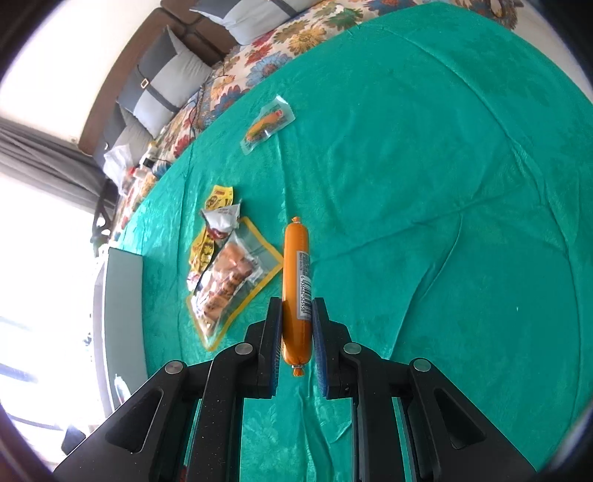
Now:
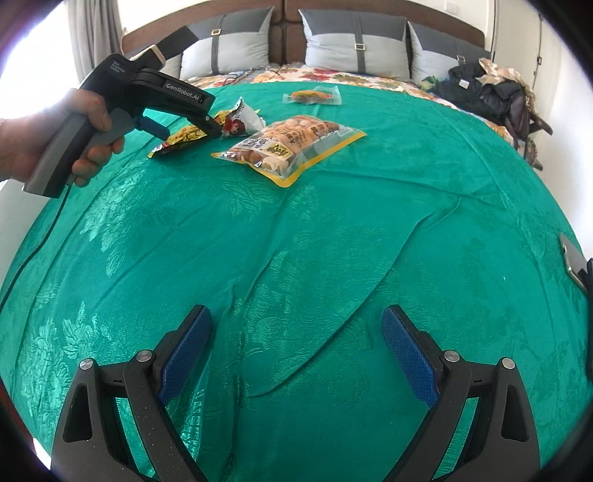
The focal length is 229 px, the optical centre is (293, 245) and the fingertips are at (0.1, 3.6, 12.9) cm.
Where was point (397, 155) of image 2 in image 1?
[379, 178]
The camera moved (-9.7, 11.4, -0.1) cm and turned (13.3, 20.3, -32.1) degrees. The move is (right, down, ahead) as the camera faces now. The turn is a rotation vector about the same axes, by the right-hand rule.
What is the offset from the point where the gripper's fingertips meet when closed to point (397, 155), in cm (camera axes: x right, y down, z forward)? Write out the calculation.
Match in image 1: (379, 178)
Lens distortion: too large to triangulate
Estimated depth ≈ 21.4 cm
Right of the camera ≈ 11.2 cm
Down from the camera ≈ -9.7 cm
Offset = (right, down, depth) - fingertips = (11.2, -9.7, 21.4) - (0.1, 3.6, 12.9) = (11.1, -13.3, 8.5) cm
Is that point where the fingertips would close? no
